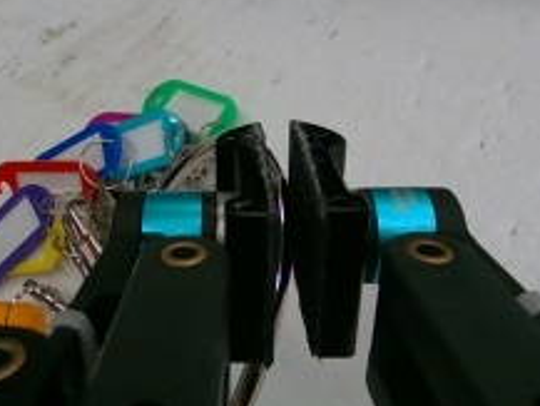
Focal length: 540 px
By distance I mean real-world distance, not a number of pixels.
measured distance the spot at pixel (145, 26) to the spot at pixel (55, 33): 53 millimeters.
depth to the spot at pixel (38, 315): 164 millimeters.
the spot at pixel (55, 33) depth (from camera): 274 millimeters.
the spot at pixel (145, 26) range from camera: 259 millimeters.
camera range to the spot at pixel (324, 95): 202 millimeters.
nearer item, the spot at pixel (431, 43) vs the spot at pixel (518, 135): The spot at pixel (518, 135).
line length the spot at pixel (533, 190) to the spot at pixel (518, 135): 22 millimeters.
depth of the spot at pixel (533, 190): 160 millimeters.
